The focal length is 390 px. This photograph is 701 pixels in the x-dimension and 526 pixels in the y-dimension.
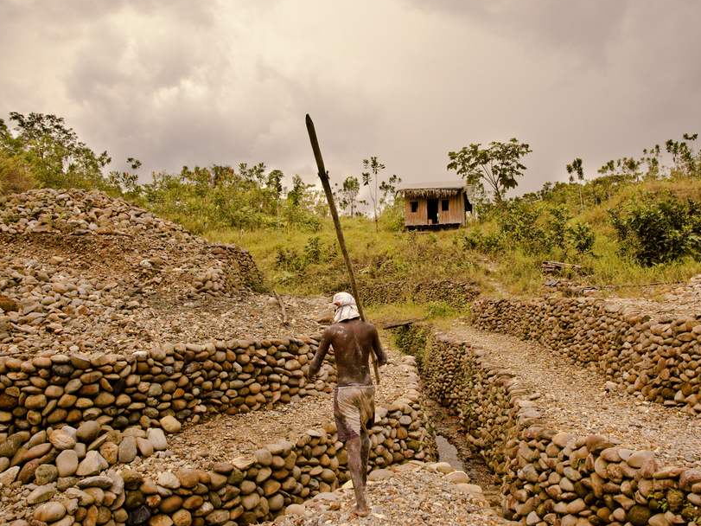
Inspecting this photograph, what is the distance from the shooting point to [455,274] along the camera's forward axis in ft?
52.3

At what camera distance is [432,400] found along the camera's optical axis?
439 inches

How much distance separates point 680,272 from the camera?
919cm

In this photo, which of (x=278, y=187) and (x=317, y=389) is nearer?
(x=317, y=389)

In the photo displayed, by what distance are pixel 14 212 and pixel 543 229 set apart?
16.9 m

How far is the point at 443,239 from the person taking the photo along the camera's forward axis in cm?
2119

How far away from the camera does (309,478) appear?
5110mm

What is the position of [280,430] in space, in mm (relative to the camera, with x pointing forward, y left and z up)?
(5659, 985, -2406)

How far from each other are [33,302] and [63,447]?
3.01 m

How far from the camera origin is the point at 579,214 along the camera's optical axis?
2020 centimetres

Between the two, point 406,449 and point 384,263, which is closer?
point 406,449

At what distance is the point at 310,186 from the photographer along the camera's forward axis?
2584 cm

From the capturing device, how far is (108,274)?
27.1ft

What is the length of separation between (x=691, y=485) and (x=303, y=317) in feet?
26.1

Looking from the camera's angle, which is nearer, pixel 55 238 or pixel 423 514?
pixel 423 514

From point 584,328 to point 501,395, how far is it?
2599 mm

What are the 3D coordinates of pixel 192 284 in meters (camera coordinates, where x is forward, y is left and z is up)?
(8.95, 3.51, -0.48)

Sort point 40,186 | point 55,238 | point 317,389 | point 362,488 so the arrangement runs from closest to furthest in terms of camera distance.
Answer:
point 362,488 → point 317,389 → point 55,238 → point 40,186

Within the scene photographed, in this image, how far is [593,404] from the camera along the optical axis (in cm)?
592

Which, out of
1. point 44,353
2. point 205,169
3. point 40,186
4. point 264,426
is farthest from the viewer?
point 205,169

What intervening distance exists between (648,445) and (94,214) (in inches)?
463

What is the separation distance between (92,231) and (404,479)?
869 centimetres

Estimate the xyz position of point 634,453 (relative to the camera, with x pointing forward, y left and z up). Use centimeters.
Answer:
(373, -289, -193)
